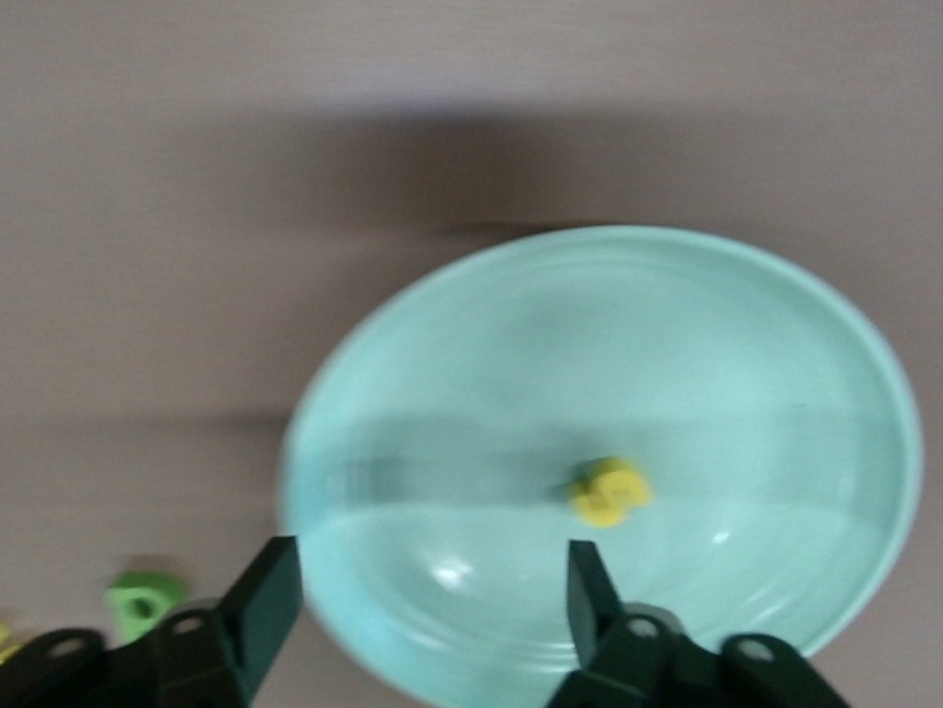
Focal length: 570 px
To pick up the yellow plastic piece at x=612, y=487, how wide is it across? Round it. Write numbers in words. one inch
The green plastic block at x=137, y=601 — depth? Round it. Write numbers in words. nine inches
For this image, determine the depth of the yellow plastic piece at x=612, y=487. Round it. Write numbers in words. eight inches
